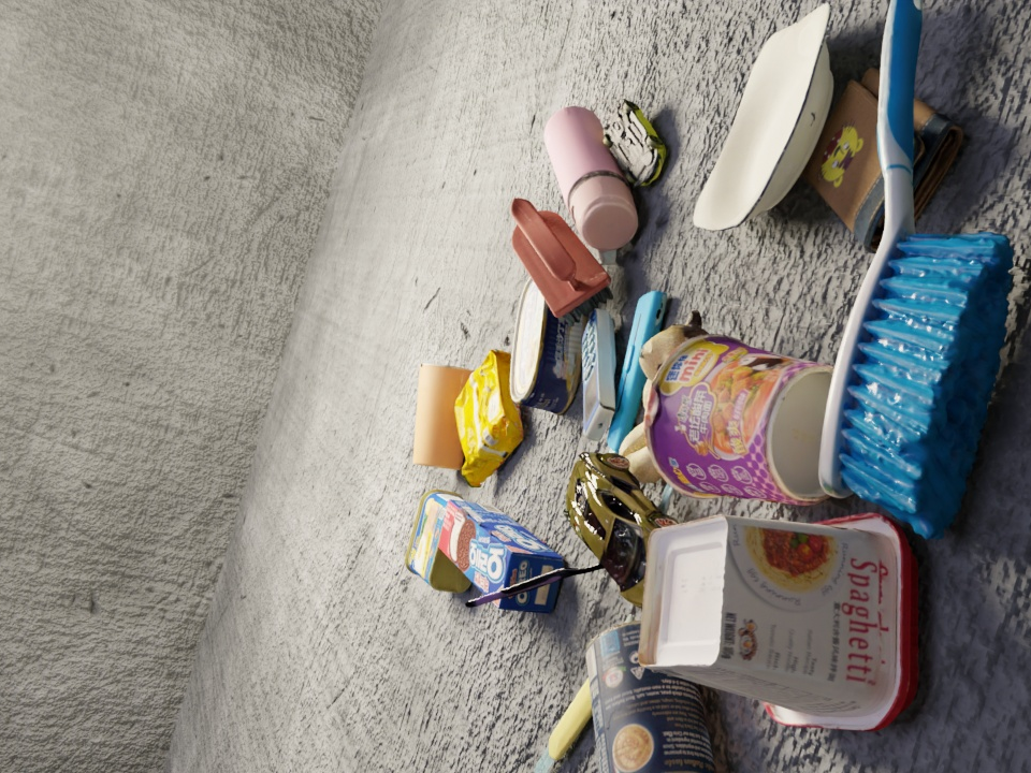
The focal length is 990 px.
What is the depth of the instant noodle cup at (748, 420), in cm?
61.2
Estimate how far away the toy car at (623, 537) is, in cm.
74.0
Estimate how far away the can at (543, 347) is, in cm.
100.5
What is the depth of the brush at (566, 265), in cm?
95.2
